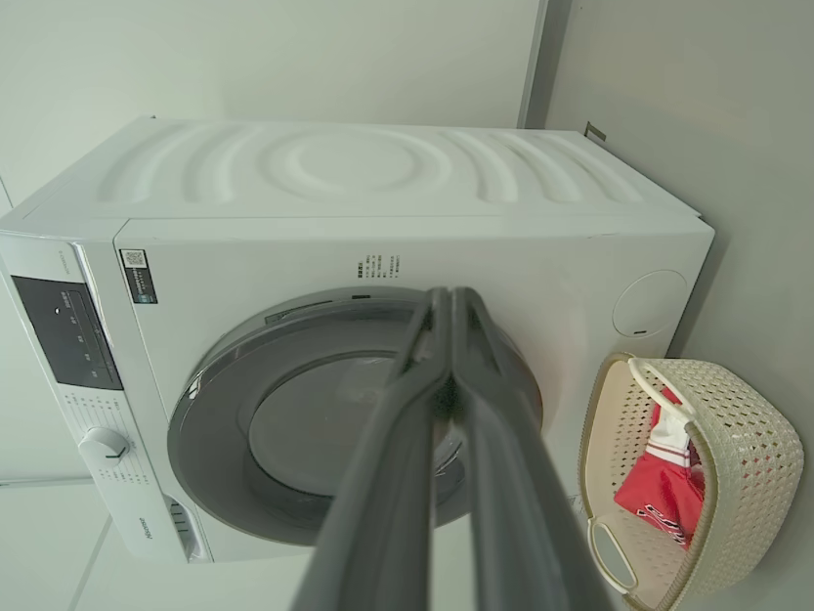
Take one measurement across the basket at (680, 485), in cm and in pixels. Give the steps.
Physical size ~ 25.1 cm
Opposite edges: (581, 477), (793, 496)
Size in the image = sqrt((793 - 581)**2 + (496 - 477)**2) = 213 px
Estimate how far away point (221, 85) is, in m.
0.956
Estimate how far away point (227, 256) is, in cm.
50.2
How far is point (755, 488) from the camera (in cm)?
43.8
